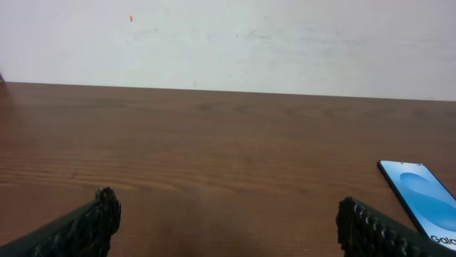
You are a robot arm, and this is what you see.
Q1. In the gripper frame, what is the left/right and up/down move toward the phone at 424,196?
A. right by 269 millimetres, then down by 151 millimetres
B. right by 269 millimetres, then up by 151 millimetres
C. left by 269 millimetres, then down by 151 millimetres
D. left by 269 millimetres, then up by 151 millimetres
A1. A.

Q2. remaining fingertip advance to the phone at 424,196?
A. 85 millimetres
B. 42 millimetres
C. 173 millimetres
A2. C.

